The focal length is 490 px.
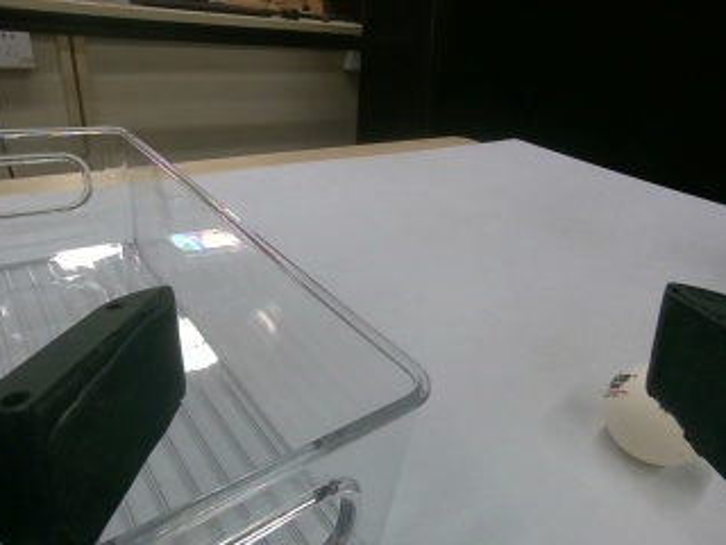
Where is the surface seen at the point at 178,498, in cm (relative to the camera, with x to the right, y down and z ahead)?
(-6.3, 7.6, 16.6)

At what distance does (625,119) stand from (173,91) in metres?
1.250

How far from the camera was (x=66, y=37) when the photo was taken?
1261 mm

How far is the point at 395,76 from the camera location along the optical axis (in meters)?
1.151

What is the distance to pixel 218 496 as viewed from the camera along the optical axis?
0.292ft

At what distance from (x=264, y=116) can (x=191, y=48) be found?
0.320m

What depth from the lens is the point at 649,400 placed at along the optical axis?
0.185 meters

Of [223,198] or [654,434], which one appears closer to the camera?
[654,434]

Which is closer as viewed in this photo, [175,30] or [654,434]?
[654,434]

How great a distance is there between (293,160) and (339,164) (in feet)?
0.277

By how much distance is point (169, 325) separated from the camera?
84 millimetres

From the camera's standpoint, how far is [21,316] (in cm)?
23.8

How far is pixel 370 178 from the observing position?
478 millimetres

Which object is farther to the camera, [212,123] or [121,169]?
[212,123]

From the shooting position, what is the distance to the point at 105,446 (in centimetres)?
6.9

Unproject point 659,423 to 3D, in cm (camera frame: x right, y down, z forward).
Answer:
(11.1, 5.7, 18.3)

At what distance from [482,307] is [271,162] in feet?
1.125

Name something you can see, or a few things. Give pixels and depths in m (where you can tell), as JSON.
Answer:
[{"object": "bin", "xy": [110, 296]}, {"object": "ball", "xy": [645, 421], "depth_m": 0.185}]
